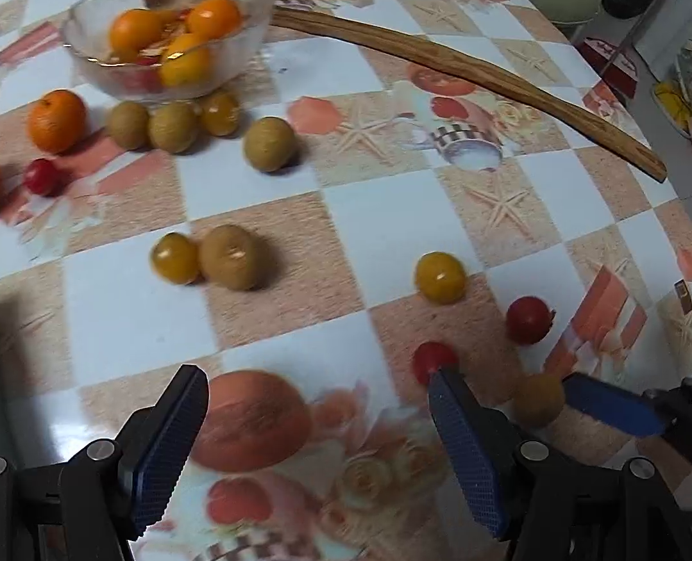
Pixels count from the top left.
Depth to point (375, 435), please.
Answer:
0.156 m
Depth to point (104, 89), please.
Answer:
0.168 m
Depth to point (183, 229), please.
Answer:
0.172 m
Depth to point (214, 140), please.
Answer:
0.193 m
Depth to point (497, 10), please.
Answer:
0.309 m
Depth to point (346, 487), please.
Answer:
0.146 m
